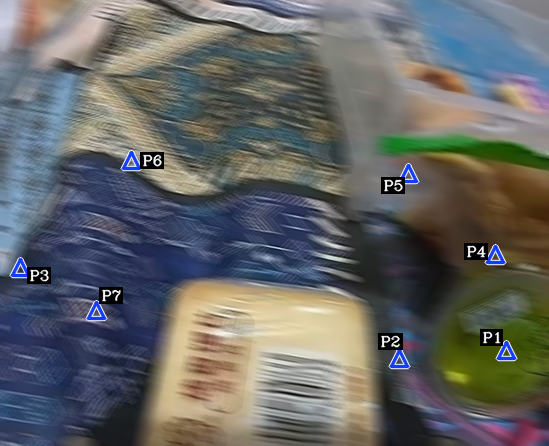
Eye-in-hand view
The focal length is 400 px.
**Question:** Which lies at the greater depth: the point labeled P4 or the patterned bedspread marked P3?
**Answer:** Of the point labeled P4 and the patterned bedspread marked P3, the one sitting further away is the patterned bedspread marked P3.

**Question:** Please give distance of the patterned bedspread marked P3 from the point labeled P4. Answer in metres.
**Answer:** The Euclidean distance from the patterned bedspread marked P3 to the point labeled P4 measures 0.189 m.

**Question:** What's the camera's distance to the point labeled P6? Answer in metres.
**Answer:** The range from the camera to the point labeled P6 is 0.178 m.

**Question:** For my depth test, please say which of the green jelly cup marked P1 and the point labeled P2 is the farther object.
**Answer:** Seen from the camera, of the green jelly cup marked P1 and the point labeled P2 the further one is the point labeled P2.

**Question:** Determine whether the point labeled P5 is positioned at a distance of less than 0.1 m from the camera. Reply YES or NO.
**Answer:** NO

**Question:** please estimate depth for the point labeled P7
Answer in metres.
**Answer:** The camera is separated from the point labeled P7 by 0.114 m.

